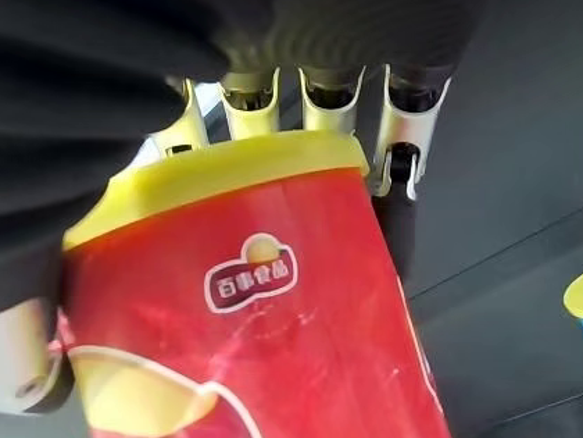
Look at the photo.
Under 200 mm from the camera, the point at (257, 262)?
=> Yes
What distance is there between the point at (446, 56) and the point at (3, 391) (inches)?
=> 4.7 in
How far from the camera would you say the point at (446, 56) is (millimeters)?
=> 95 mm
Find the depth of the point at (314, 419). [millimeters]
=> 103 mm
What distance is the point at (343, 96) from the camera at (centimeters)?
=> 13.1 cm
